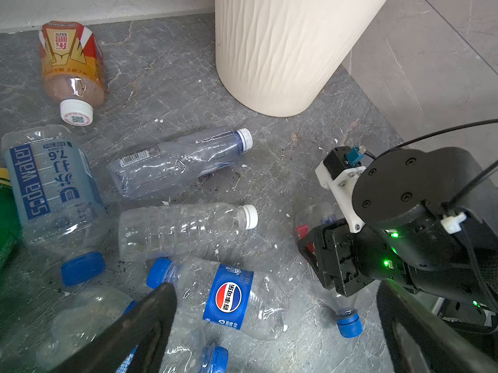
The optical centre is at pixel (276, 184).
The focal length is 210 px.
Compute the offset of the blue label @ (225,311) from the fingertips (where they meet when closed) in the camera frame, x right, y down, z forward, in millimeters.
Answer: (-54, 80, 122)
